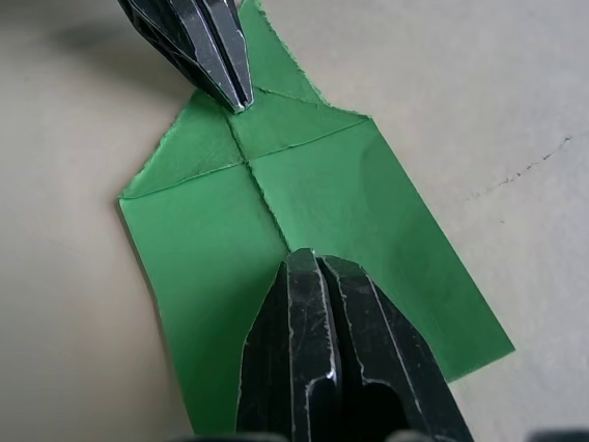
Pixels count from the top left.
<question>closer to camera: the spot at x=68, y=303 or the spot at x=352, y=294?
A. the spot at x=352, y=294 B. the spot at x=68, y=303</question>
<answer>A. the spot at x=352, y=294</answer>
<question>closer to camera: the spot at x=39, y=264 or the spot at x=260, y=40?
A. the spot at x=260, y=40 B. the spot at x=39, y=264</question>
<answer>B. the spot at x=39, y=264</answer>
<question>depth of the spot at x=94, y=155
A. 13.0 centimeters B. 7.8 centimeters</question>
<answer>A. 13.0 centimeters</answer>
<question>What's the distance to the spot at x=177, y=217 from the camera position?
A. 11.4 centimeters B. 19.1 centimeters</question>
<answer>A. 11.4 centimeters</answer>
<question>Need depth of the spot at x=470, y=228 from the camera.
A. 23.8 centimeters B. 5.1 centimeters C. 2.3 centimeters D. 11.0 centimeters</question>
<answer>D. 11.0 centimeters</answer>
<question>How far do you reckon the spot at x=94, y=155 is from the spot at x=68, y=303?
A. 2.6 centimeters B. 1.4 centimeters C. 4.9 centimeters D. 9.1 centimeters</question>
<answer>C. 4.9 centimeters</answer>
